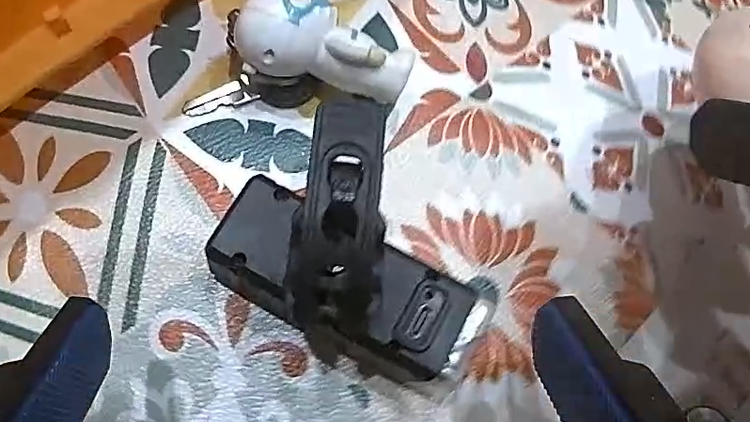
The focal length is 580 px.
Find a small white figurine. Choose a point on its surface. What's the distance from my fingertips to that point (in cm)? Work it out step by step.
Where the fingertips would meet: at (320, 297), depth: about 13.1 cm
Small white figurine: at (289, 35), depth: about 15.4 cm
Forward = object depth - fingertip depth = 15.4 - 13.1 = 2.3 cm
Right of the fingertips: about -0.8 cm
Down from the fingertips: about -6.5 cm
Total distance = sqrt(forward^2 + right^2 + down^2) = sqrt(2.3^2 + (-0.8)^2 + (-6.5)^2) = 6.9 cm
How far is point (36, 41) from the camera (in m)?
0.168
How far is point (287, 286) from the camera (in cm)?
13.1
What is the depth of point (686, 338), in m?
0.150
